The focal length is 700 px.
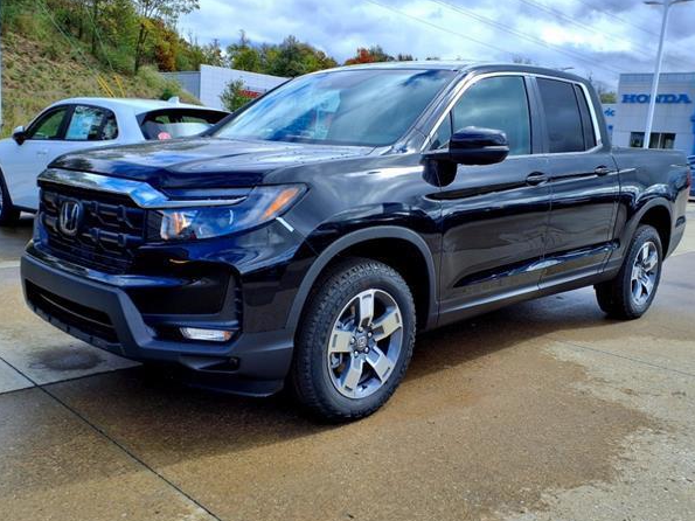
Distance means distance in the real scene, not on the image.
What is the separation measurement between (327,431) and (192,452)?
0.66 metres

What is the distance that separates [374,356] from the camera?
3.54 metres

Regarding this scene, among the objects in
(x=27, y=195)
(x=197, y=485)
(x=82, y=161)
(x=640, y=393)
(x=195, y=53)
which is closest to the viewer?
(x=197, y=485)

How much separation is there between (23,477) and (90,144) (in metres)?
5.50

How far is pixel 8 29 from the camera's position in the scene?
31.8 m

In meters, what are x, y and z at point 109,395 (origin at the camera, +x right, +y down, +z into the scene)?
(-1.29, 0.73, 3.83)

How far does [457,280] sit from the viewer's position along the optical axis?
3953mm

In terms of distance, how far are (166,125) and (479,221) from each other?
4.75m

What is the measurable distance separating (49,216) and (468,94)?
2426 mm

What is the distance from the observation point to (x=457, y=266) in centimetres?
390

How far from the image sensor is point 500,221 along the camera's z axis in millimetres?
4112

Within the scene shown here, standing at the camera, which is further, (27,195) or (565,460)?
(27,195)

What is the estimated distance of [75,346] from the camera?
4585 mm

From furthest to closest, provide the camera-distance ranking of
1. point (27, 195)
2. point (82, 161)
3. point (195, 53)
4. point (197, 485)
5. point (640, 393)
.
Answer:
point (195, 53), point (27, 195), point (640, 393), point (82, 161), point (197, 485)

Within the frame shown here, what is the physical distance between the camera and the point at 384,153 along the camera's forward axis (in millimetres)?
3610

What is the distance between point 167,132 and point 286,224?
5.01 meters

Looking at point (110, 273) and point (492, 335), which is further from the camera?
point (492, 335)

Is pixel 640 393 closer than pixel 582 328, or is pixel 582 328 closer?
pixel 640 393

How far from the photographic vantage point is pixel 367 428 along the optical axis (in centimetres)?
351

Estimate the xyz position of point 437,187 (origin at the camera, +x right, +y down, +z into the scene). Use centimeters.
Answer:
(48, -39, 373)

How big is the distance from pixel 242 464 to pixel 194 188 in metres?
1.22

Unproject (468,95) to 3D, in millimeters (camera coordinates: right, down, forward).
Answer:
(715, -973, 4137)

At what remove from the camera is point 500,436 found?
137 inches
